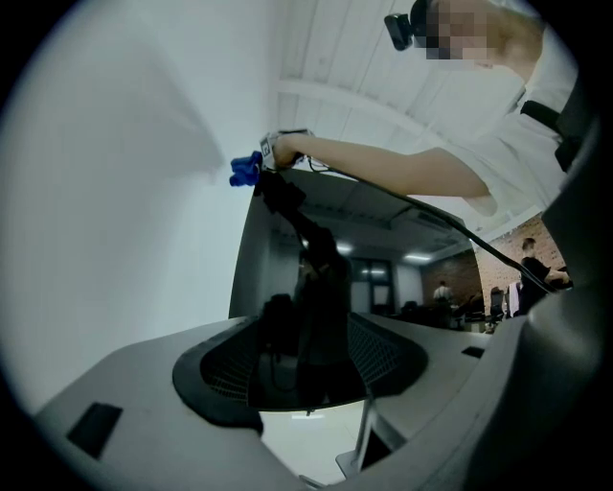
I want to know how far pixel x=409, y=140 is from the camera. Tell me briefly.

About 1.244 metres from the camera.

Judging from the image, how far is pixel x=409, y=140 from pixel x=277, y=148? Tell me briefly.

Estimated: 1.843 metres.

Q: distance between pixel x=286, y=134 and pixel x=281, y=109? Tell me briefly.

Roughly 1.326 metres.

